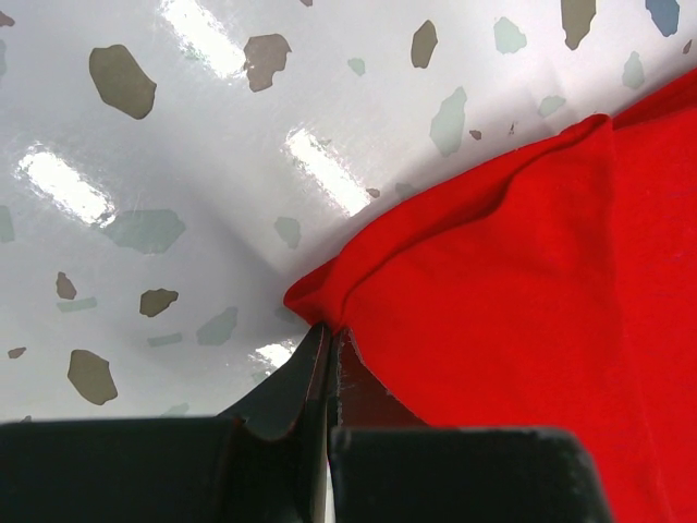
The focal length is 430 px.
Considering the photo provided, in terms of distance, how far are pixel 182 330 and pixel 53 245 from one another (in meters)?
0.045

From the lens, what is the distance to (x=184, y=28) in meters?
0.114

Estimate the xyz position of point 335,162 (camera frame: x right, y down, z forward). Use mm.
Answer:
(-6, -33, 137)

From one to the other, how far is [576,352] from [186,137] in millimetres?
175

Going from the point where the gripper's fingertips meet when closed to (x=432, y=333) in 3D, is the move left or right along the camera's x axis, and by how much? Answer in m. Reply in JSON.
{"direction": "right", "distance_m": 0.038}

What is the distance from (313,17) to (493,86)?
0.212 ft

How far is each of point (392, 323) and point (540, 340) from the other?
0.221 ft

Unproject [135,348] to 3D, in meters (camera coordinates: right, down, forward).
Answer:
(-0.072, 0.027, 0.138)

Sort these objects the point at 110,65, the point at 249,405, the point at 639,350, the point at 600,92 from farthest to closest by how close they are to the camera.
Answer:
the point at 639,350 > the point at 600,92 > the point at 110,65 > the point at 249,405

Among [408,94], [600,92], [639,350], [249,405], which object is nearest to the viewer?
[249,405]

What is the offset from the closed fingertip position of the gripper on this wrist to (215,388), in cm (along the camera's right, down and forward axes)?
(-4.2, 1.9, 0.2)

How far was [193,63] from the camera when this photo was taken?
0.385 feet

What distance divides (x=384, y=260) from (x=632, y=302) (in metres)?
0.121

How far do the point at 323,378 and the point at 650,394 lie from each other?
7.88 inches

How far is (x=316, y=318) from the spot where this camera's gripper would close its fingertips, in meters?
0.008

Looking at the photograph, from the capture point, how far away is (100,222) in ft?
0.404

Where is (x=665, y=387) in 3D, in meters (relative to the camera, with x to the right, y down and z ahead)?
(0.159, 0.063, 0.215)

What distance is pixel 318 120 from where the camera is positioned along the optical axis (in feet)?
0.433

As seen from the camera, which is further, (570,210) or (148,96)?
(570,210)

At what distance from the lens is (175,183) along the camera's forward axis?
12.6cm

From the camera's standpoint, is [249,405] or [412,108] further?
[412,108]

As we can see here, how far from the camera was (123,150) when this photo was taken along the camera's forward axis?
11.9 centimetres

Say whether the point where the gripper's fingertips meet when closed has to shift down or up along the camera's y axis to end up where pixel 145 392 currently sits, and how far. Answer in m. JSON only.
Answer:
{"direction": "down", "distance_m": 0.019}

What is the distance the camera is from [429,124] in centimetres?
14.2

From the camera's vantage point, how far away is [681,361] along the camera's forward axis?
8.33 inches

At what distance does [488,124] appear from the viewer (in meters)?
0.148

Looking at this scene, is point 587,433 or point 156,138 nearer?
point 156,138
